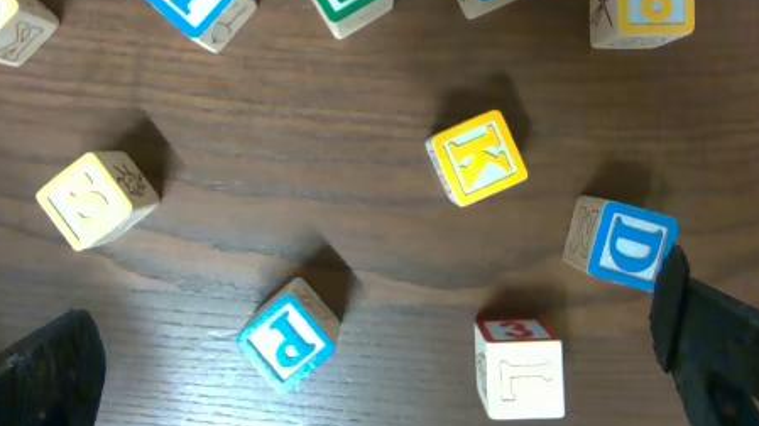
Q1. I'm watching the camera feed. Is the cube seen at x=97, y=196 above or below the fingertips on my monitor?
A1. above

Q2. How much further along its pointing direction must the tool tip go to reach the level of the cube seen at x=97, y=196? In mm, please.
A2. 118 millimetres

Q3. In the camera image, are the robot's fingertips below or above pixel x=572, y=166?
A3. below

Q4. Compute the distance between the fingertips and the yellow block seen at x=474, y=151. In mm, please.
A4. 133 millimetres

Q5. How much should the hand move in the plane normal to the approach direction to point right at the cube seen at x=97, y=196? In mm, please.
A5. 108 millimetres to the left, 40 millimetres down

